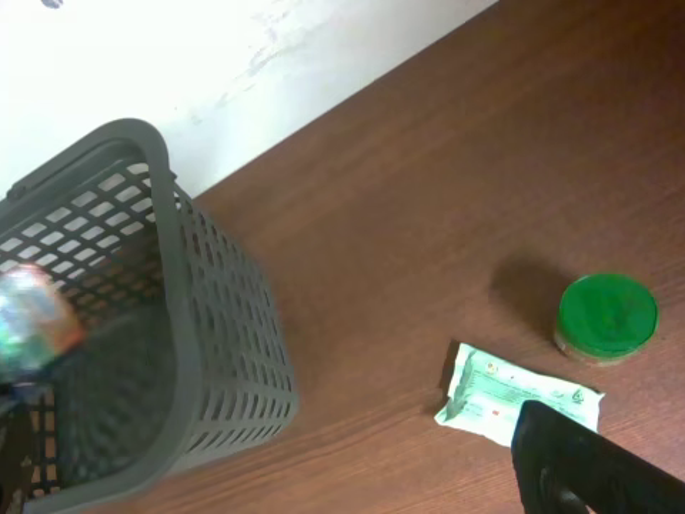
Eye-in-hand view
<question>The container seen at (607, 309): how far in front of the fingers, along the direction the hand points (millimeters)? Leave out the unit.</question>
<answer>246</answer>
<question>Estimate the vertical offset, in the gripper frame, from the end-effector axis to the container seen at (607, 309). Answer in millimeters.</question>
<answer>down: 120</answer>
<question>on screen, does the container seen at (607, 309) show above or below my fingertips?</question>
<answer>Above</answer>
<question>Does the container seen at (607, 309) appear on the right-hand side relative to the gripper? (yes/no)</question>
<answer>Yes</answer>
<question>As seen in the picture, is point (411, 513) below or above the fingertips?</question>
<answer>Below</answer>
